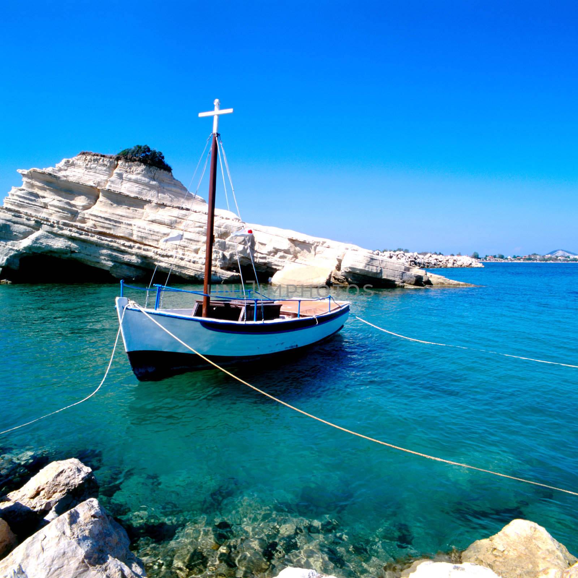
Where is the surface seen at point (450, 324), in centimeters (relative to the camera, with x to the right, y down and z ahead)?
(901, 198, 2097)

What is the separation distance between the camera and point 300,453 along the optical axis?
7.62 meters

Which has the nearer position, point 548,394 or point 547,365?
point 548,394

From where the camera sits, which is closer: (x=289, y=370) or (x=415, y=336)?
(x=289, y=370)

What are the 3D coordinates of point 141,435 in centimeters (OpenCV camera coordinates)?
(-321, 317, 816)

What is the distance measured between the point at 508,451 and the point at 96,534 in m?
7.66

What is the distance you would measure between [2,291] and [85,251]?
7.36 m

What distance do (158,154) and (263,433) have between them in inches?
1464

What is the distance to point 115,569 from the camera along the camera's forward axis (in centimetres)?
380

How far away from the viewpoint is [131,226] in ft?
114

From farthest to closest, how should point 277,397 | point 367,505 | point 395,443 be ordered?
point 277,397 → point 395,443 → point 367,505

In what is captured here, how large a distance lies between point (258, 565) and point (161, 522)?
1.70 meters

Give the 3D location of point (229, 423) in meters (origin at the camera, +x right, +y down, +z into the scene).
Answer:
(-1.39, 3.16, 8.80)

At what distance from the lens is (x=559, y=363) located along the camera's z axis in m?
13.8

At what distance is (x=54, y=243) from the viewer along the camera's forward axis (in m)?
31.5

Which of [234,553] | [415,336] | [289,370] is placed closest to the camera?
[234,553]

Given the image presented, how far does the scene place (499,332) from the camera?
19.1 meters

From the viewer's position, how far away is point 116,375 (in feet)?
38.6

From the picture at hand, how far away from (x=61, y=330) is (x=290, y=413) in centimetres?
1227

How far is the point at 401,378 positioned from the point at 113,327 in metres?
13.0

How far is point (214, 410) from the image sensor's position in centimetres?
952

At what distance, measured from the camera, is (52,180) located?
33594 millimetres

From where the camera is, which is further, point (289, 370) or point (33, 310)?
point (33, 310)
